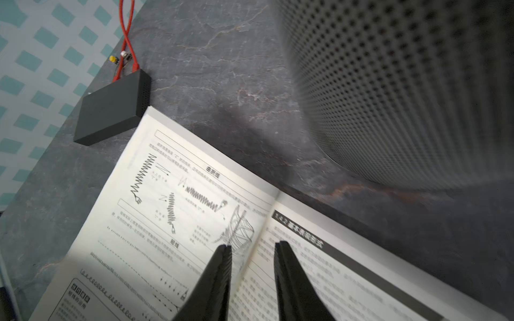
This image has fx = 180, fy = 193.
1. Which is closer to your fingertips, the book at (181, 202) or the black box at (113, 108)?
The book
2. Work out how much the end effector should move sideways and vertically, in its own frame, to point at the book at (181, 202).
2.9 inches to the left, 1.3 inches down
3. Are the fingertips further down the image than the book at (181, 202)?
Yes
